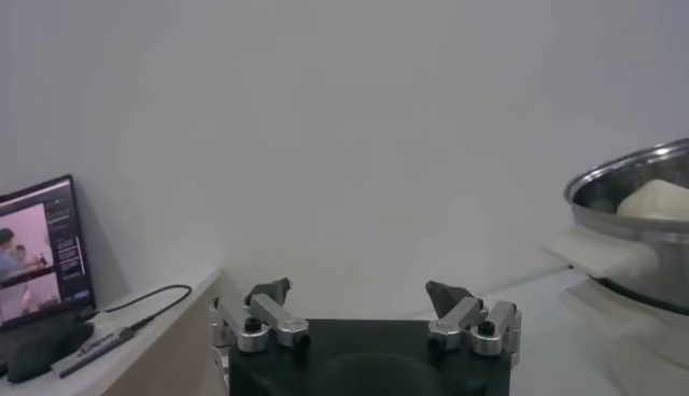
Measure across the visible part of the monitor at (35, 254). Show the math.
True span ≈ 24.0 cm
Edges: (24, 190), (47, 316)
Span in the image = √((47 − 24)² + (316 − 190)²) = 128 px
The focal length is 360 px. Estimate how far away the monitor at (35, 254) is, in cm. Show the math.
Distance = focal length × true span / span in the image = 360 × 24.0 / 128 = 67.5 cm
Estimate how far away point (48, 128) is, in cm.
65.2
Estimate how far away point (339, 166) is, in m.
0.621
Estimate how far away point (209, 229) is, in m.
0.652
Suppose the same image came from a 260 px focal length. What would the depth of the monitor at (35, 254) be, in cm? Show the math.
Distance = focal length × true span / span in the image = 260 × 24.0 / 128 = 48.8 cm
